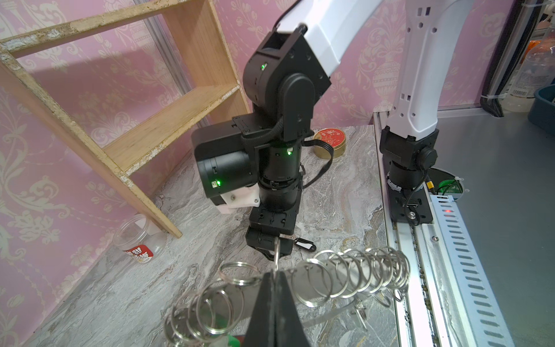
<question>Is the distance from the camera to the spot at column 261, row 287 smaller than the distance from the camera to the spot at column 146, row 252? (yes/no)</question>
<answer>Yes</answer>
<question>What's the camera's distance to the spot at column 445, row 286, in centimetres?</question>
<answer>30.6 centimeters</answer>
<question>How far does the spot at column 331, row 12 lie from the point of view of this shot, in centimetres?</question>
<answer>16.9 centimeters</answer>
